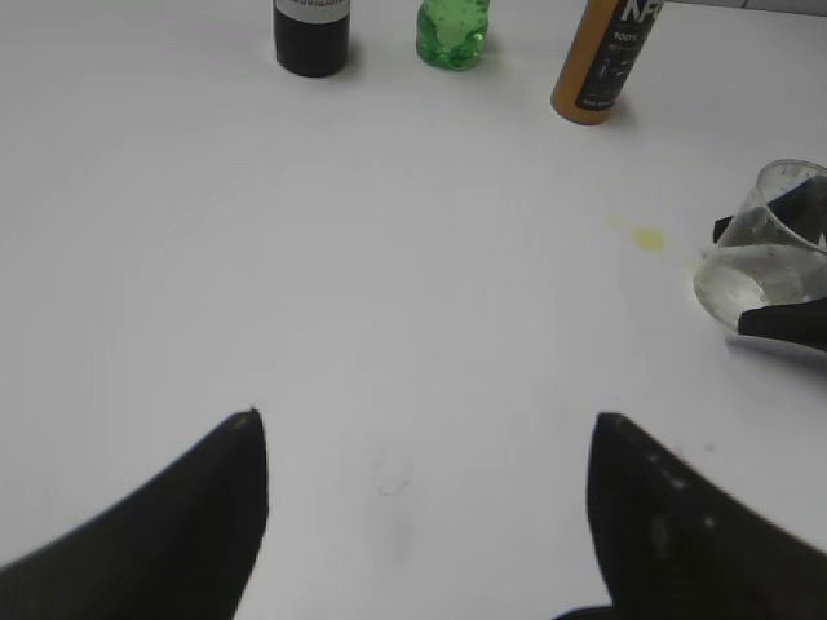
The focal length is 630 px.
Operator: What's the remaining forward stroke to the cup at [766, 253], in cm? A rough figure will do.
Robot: 24
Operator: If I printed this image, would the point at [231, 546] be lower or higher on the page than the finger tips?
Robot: lower
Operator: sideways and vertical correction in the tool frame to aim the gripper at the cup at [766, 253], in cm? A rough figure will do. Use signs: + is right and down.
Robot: 19, 3
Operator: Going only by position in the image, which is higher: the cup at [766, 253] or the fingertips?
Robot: the cup at [766, 253]
